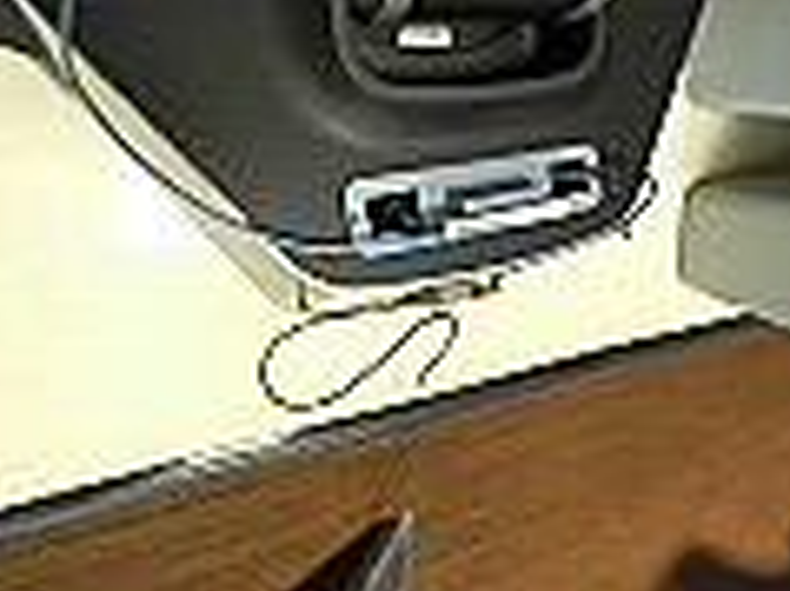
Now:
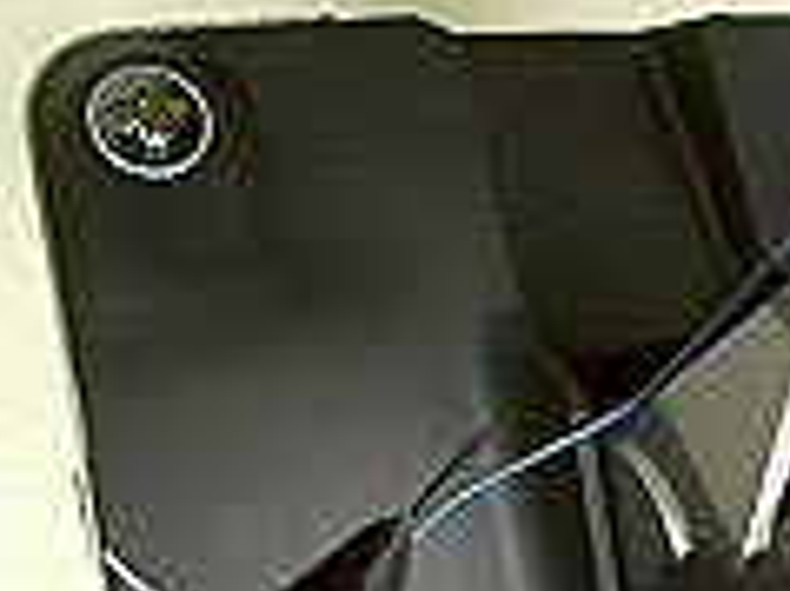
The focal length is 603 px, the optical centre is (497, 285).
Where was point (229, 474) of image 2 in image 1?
out of view
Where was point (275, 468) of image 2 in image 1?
out of view
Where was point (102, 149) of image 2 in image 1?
out of view
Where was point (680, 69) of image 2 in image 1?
out of view
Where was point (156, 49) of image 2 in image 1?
out of view
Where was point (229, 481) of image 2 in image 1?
out of view
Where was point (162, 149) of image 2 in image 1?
out of view
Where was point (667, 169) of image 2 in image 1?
out of view
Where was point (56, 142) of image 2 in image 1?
out of view
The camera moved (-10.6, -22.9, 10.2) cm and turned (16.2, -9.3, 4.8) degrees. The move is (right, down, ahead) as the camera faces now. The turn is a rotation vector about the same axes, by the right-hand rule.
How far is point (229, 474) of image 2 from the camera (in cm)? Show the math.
Match in image 1: out of view, so can't triangulate
Depth by eye ≈ 29.3 cm
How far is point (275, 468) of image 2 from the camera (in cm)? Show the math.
Match in image 1: out of view, so can't triangulate
Depth by eye ≈ 29.9 cm
